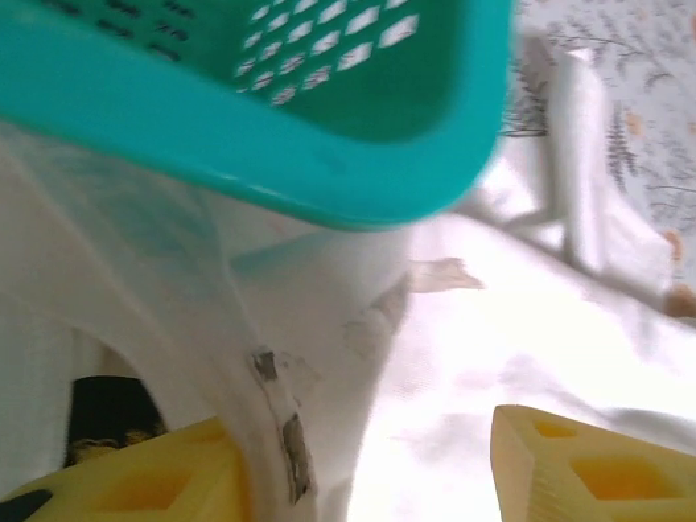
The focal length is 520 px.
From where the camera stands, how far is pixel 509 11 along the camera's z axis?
0.317 feet

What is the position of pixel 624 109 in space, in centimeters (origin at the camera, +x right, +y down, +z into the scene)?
(17.3, -9.5, 31.0)

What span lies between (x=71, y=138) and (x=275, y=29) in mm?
116

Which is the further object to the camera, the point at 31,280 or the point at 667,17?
the point at 667,17

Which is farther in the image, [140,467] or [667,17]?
[667,17]

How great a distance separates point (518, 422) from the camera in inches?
3.22

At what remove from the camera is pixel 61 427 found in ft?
0.42

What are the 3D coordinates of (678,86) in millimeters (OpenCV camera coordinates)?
(239, -126, 353)

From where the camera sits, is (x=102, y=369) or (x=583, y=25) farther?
(x=583, y=25)

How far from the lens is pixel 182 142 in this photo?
62 mm

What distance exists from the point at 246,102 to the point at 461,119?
0.04m

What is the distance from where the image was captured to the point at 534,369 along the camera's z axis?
179 mm

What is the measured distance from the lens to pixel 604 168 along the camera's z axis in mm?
252

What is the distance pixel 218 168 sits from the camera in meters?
0.06

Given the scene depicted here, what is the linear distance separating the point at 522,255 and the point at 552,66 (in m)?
0.16

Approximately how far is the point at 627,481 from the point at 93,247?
0.436 ft

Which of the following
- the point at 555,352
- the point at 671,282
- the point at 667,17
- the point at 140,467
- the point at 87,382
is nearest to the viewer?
the point at 140,467

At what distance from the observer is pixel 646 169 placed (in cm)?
30.9

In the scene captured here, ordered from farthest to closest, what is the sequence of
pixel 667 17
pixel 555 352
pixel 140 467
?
1. pixel 667 17
2. pixel 555 352
3. pixel 140 467

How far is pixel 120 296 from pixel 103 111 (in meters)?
0.10

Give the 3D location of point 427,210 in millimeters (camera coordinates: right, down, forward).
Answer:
(12, -8, 78)

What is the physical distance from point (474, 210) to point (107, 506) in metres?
0.19

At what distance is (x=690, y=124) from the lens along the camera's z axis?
1.149 feet
